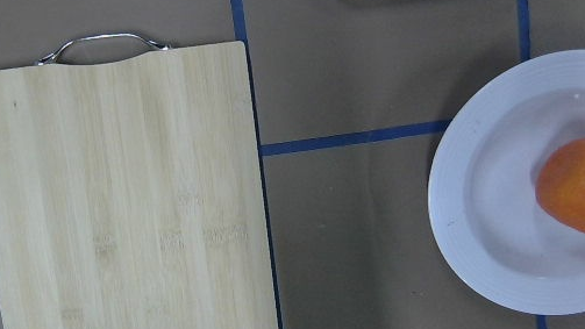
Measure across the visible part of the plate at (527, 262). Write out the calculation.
True span ≈ 20.5 cm
Edges: (516, 66), (516, 309)
Span in the image = 309 - 66 = 243 px
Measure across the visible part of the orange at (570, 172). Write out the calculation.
True span ≈ 7.0 cm
Edges: (570, 142), (570, 226)
Span in the image = 226 - 142 = 84 px
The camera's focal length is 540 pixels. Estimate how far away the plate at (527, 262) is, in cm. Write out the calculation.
Depth = focal length · true span / span in the image = 540 · 20.5 / 243 = 45.6 cm
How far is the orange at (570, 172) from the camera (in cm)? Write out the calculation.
Depth = focal length · true span / span in the image = 540 · 7.0 / 84 = 45.0 cm
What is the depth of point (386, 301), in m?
0.49
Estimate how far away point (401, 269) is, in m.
0.49
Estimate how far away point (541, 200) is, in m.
0.46
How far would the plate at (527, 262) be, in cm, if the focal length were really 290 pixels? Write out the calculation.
Depth = focal length · true span / span in the image = 290 · 20.5 / 243 = 24.5 cm
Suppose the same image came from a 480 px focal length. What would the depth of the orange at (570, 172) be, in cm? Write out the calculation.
Depth = focal length · true span / span in the image = 480 · 7.0 / 84 = 40.0 cm
